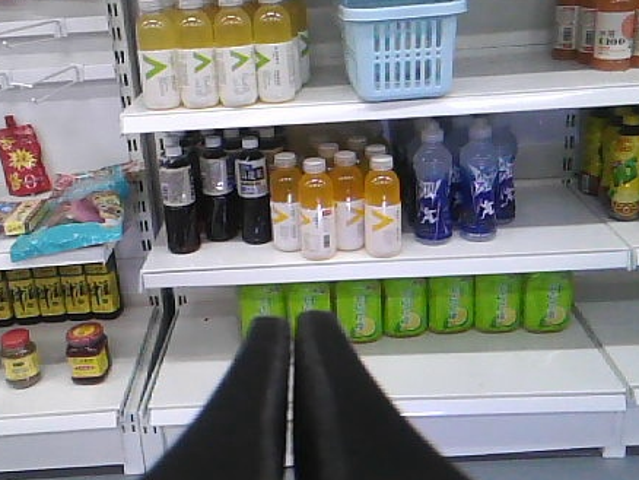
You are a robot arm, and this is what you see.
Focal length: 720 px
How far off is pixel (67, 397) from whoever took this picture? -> Pixel (67, 397) sits about 1.42 meters away.
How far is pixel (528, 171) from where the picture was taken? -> Roughly 1.64 meters.
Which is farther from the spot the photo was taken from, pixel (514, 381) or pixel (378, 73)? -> pixel (514, 381)
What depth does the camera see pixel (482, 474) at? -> Depth: 1.42 meters.
